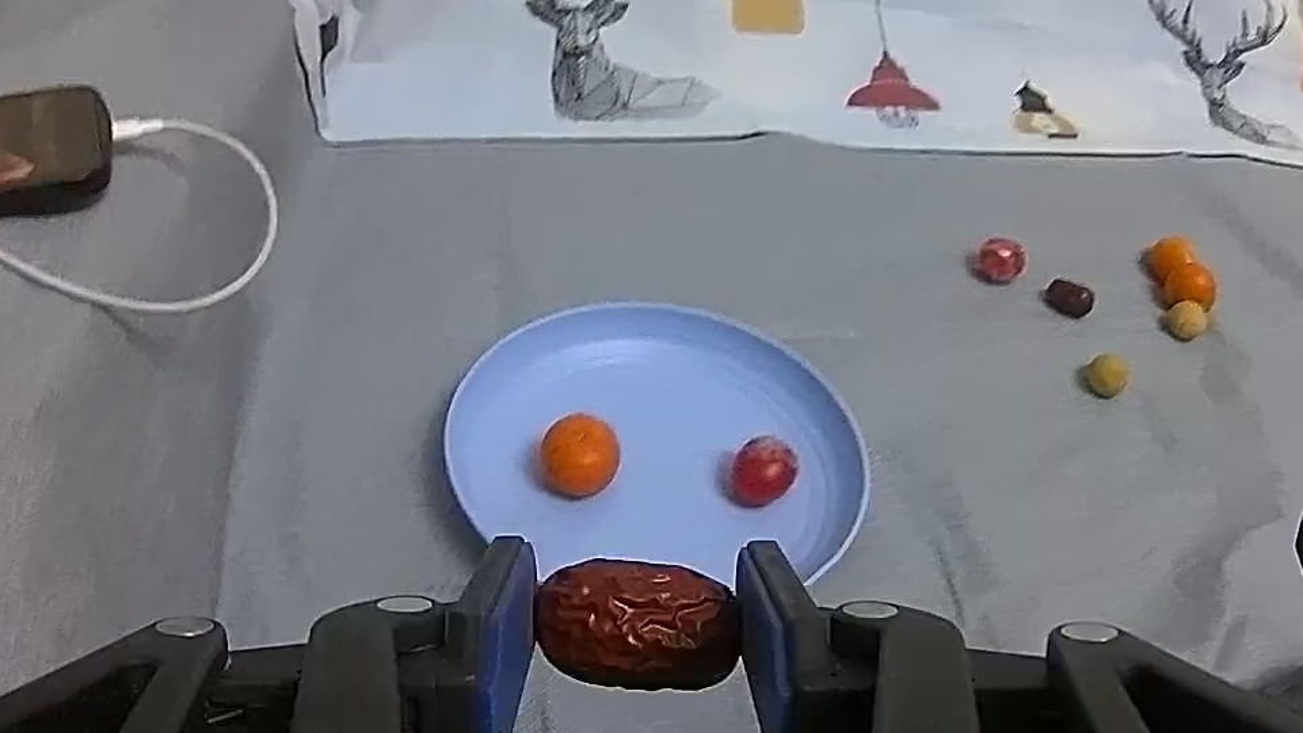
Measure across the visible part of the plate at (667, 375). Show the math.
Physical size ≈ 20.3 cm
Opposite edges: (445, 431), (865, 453)
Size in the image = sqrt((865 - 445)^2 + (453 - 431)^2) = 421 px
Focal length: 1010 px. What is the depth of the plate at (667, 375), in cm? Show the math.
Depth = focal length * physical size / size in the image = 1010 * 20.3 / 421 = 48.7 cm
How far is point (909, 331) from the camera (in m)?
0.59
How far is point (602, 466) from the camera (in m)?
0.46
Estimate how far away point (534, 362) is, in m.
0.52
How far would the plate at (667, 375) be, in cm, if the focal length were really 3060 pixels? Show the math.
Depth = focal length * physical size / size in the image = 3060 * 20.3 / 421 = 147.5 cm
